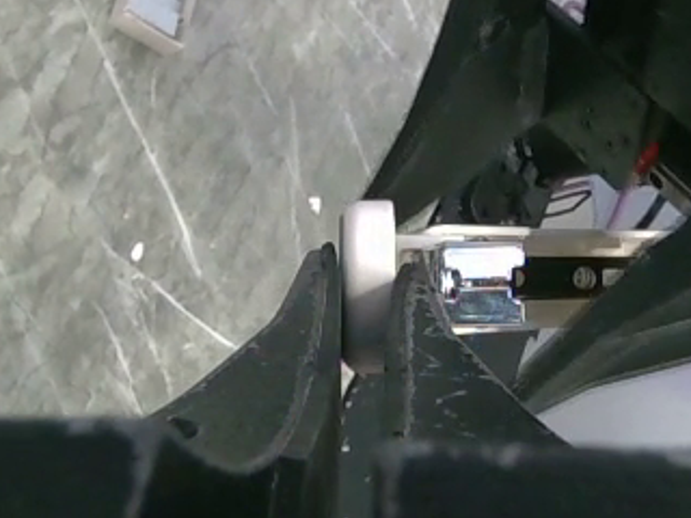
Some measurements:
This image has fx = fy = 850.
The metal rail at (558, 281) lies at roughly 9 inches from the camera.
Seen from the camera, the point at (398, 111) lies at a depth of 19 inches.
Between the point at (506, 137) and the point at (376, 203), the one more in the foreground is the point at (376, 203).
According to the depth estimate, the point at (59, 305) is 13 inches from the camera.
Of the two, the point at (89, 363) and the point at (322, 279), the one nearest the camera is the point at (322, 279).
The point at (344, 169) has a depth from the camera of 18 inches.
